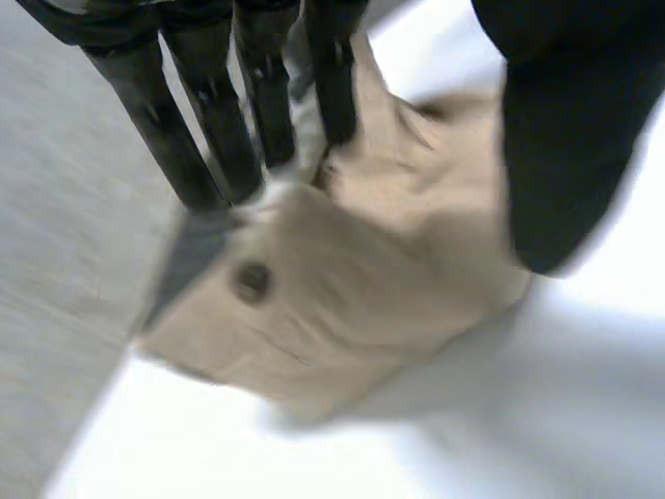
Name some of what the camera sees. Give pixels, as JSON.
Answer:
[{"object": "cloth", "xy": [343, 292]}, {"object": "dark button", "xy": [251, 282]}]

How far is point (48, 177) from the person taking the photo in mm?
683

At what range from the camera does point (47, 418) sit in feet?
2.076

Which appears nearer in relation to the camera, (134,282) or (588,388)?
(588,388)

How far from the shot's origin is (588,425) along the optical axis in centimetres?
24.9

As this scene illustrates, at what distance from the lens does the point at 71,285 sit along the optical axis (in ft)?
2.233

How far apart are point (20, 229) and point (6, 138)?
15.0 cm

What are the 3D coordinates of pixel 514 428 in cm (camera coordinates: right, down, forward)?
(12.2, 11.8, 27.2)

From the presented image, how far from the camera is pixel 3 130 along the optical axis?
654 millimetres

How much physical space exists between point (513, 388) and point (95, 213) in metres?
0.722

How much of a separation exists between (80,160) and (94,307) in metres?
0.261

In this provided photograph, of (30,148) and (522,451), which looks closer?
(522,451)

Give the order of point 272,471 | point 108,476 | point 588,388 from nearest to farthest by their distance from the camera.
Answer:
point 588,388
point 272,471
point 108,476

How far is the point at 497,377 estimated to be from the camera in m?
0.300

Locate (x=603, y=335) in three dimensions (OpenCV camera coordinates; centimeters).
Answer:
(18.4, 5.6, 27.6)

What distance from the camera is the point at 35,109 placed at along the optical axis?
68.6 cm

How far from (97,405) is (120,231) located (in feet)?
0.992

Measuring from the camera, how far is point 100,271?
712 mm
